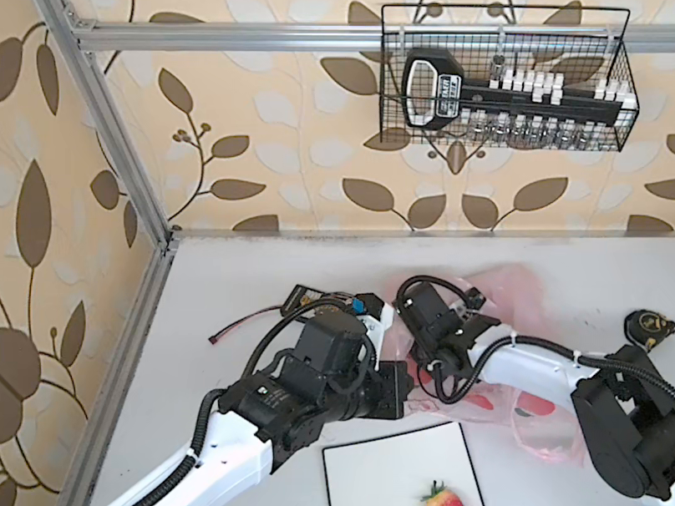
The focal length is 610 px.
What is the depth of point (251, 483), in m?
0.548
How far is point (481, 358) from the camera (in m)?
0.716
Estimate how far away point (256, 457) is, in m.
0.528
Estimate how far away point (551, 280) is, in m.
1.190
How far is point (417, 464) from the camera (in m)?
1.182
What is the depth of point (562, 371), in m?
0.640
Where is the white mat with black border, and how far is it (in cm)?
(367, 476), 118.5 cm
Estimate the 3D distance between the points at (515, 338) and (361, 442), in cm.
35.5
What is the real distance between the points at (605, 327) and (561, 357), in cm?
46.9
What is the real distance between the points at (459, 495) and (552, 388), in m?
0.306
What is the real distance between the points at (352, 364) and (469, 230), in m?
0.686
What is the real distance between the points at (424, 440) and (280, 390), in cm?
40.9
